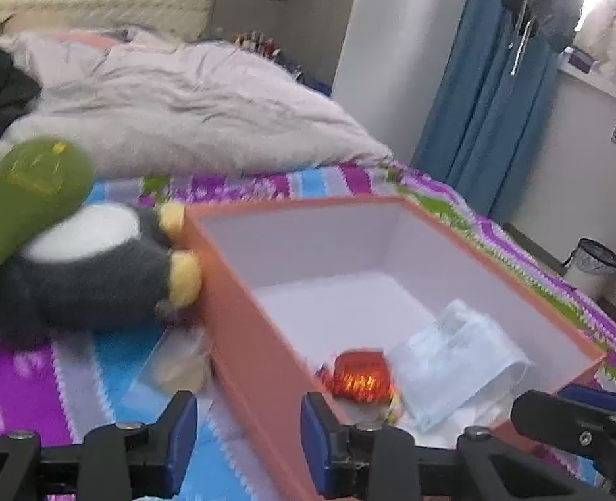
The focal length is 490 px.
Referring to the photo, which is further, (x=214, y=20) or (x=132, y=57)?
(x=214, y=20)

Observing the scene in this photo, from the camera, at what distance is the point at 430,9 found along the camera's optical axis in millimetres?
2102

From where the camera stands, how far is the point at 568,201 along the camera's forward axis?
7.180 feet

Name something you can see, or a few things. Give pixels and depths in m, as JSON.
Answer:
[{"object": "bed", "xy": [93, 375], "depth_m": 0.411}, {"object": "plush penguin", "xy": [93, 264], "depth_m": 0.400}]

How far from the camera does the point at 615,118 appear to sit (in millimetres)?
1891

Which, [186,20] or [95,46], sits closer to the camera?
[95,46]

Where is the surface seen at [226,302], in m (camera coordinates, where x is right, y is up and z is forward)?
(-0.069, -0.044, 0.410)

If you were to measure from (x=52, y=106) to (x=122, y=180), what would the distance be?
29.2cm

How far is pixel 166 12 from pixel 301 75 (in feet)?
2.082

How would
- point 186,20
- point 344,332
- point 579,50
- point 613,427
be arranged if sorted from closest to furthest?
point 613,427
point 344,332
point 579,50
point 186,20

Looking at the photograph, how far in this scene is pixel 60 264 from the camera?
15.60 inches

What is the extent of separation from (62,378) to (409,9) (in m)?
2.162

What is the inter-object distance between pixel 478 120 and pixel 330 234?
6.645 ft

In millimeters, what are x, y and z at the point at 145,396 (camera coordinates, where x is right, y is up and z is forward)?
(-144, -130, 409)

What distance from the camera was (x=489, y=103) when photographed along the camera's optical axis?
7.378 feet

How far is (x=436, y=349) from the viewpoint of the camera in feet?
1.532

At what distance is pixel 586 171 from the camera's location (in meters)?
2.083

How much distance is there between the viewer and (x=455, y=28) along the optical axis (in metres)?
2.280
